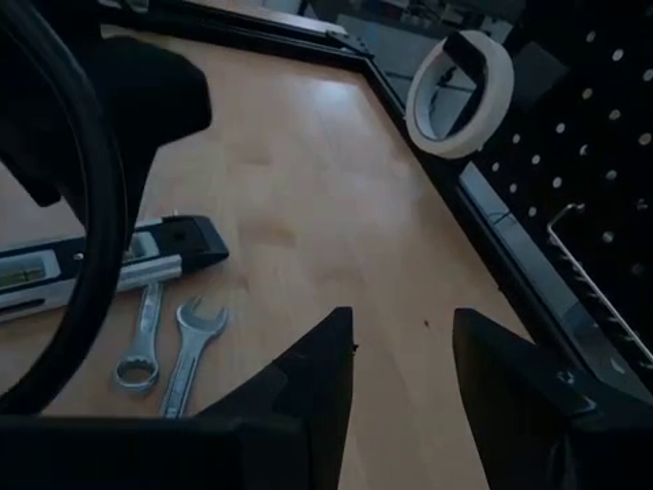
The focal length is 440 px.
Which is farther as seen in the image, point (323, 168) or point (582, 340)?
point (323, 168)

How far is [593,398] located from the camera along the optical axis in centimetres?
6.0

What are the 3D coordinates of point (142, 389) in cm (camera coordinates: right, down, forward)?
(-9.4, 7.4, 23.3)

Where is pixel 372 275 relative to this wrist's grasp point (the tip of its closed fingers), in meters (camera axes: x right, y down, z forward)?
(0.017, 0.005, 0.232)

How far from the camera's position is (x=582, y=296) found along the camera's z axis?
1.033 ft

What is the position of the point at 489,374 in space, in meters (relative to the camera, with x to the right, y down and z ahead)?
(0.030, 0.024, 0.079)

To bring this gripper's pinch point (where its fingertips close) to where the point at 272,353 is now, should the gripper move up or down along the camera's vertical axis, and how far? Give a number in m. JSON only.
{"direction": "down", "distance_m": 0.046}

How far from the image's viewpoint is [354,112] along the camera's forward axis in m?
0.540

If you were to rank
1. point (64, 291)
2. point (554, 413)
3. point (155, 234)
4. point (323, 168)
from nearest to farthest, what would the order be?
point (554, 413)
point (64, 291)
point (155, 234)
point (323, 168)

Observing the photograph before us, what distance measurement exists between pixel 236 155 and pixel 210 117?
24.1 centimetres

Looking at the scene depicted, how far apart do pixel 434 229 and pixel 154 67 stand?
30.7 centimetres

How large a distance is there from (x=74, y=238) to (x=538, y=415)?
27.9cm

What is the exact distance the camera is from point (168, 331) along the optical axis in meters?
0.262

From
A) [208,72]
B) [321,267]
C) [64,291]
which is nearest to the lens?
[64,291]

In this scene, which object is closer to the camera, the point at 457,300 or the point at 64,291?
the point at 64,291

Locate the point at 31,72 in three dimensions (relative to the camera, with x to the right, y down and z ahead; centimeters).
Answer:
(-8.8, -5.2, 13.9)

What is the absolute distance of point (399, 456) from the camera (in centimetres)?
24.1

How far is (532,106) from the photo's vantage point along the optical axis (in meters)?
0.371

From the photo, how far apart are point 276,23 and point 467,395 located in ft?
2.138

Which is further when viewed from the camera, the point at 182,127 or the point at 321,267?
the point at 321,267

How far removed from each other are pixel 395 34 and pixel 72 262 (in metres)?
2.609

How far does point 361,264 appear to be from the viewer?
34.6 centimetres

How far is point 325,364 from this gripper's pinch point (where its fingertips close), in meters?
0.039

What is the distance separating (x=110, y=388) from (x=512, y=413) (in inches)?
8.52

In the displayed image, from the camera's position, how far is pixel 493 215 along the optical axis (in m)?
0.406

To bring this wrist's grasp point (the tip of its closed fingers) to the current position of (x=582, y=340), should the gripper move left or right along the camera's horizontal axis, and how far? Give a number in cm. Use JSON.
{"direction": "right", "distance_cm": 17.3}

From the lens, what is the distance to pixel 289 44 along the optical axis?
59.6cm
